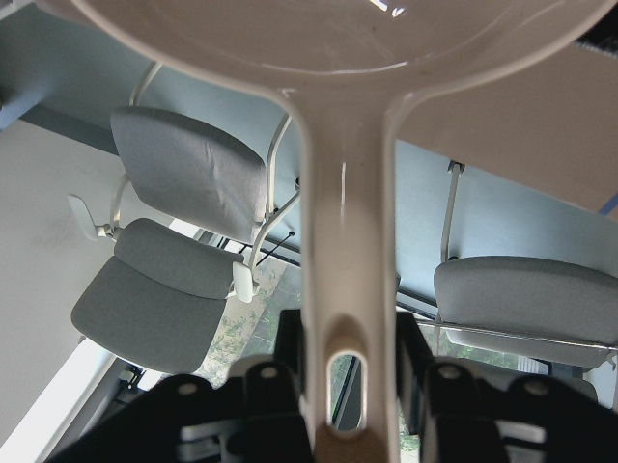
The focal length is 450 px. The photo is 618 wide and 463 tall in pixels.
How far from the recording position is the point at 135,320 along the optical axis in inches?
56.38

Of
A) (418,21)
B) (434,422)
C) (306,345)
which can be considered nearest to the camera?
(434,422)

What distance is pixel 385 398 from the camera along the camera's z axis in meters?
0.140

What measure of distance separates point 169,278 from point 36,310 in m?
0.461

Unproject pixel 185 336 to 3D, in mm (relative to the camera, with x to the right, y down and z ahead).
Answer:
(-414, 344, 1453)

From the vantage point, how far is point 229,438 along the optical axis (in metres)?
0.098

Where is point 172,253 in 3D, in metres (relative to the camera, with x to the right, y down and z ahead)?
(-0.469, 0.076, 1.488)

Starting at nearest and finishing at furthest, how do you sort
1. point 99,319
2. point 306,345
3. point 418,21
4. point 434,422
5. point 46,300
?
point 434,422
point 306,345
point 418,21
point 99,319
point 46,300

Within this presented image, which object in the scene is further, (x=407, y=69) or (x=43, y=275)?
(x=43, y=275)

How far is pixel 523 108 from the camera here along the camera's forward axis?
0.420 meters

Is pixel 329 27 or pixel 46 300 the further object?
pixel 46 300

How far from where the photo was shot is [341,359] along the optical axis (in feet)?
0.496

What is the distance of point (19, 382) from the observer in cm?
138.8

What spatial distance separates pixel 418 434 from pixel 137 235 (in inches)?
59.04

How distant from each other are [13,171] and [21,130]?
0.707 ft

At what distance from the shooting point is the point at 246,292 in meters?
1.438

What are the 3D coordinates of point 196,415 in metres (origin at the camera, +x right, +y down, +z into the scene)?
(-0.025, 0.040, 0.095)

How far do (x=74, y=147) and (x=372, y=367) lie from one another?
2016mm

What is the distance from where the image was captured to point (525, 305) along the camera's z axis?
43.60 inches

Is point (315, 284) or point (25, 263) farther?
point (25, 263)

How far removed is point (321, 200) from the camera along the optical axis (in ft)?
0.464

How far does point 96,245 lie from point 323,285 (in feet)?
5.645

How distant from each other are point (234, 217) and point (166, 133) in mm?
309
